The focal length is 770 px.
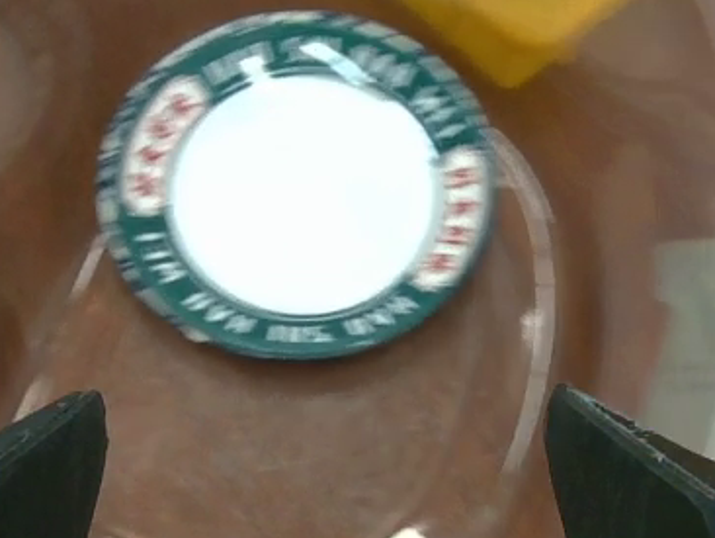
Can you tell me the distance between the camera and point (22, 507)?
0.106m

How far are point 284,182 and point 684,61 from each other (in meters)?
0.207

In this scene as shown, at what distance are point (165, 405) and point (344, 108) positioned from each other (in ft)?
0.636

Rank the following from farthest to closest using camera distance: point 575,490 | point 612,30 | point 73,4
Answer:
point 73,4 > point 612,30 > point 575,490

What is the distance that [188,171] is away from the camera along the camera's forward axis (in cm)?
42.3

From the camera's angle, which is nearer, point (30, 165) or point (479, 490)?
point (479, 490)

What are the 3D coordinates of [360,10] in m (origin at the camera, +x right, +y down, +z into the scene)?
(0.001, -0.161, 0.490)

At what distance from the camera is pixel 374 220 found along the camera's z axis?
0.420 metres

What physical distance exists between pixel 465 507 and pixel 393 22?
0.966 ft

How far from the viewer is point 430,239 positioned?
412mm

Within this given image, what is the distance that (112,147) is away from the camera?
417 mm

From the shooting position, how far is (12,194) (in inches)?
16.30

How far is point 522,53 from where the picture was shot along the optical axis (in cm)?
43.8

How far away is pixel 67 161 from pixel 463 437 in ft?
0.909

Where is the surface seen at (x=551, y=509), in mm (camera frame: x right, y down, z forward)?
(96, 119, 376)

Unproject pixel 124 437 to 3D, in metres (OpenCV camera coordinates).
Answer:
(-0.119, 0.086, 0.384)

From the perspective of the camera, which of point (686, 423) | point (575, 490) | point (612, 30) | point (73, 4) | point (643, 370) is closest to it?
point (575, 490)

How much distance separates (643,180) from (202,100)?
0.239 meters

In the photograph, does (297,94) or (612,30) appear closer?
(612,30)

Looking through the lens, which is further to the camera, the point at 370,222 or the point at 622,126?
the point at 370,222

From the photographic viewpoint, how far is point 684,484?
3.70 inches

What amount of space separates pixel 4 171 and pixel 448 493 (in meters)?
0.278

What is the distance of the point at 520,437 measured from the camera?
0.391m
